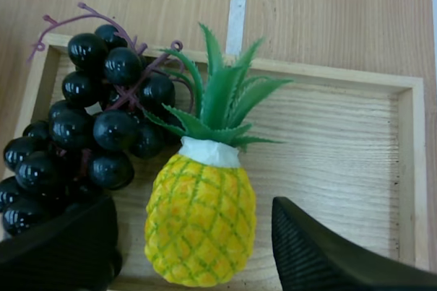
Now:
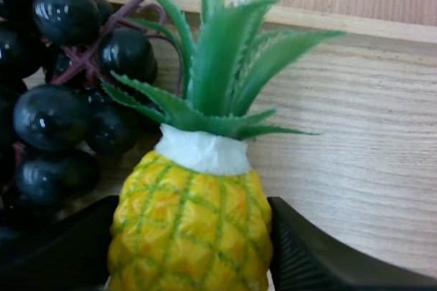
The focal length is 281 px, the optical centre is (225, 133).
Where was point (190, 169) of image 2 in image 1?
[202, 163]
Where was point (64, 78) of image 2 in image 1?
[116, 106]
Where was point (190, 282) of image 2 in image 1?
[202, 231]
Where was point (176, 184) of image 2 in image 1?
[193, 172]
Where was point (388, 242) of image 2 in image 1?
[344, 226]
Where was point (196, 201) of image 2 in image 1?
[205, 181]
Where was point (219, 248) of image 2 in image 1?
[220, 210]
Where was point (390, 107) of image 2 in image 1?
[342, 127]
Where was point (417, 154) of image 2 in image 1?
[363, 161]
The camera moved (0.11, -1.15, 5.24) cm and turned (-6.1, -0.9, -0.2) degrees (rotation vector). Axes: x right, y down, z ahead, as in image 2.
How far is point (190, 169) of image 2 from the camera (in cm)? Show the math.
Same point in image 1: (202, 163)
Lens distortion: small
With the camera's turn undone = (202, 163) rotated by (6.1, 0.9, 0.2) degrees = (207, 133)
Parallax in y = 133 - 169 = -36 px
Pixels from centre = 133 - 133 = 0 px
Depth = (focal length · move down - pixels from centre · move ahead) / parallax = (281 · (-1.15) - 0 · 5.24) / (-36) = (-323.15 - 0) / (-36) = -323.15 / (-36) = 9.0 cm
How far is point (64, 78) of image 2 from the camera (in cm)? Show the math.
Same point in image 1: (116, 106)
Lens distortion: small
With the camera's turn undone = (116, 106) rotated by (6.1, 0.9, 0.2) degrees = (119, 75)
Parallax in x = 119 - 64 = 55 px
Pixels from centre = 119 - 225 = -106 px
Depth = (focal length · move right - pixels from centre · move ahead) / parallax = (281 · 0.11 - (-106) · 5.24) / 55 = (30.91 - (-555.44)) / 55 = 586.35 / 55 = 10.7 cm
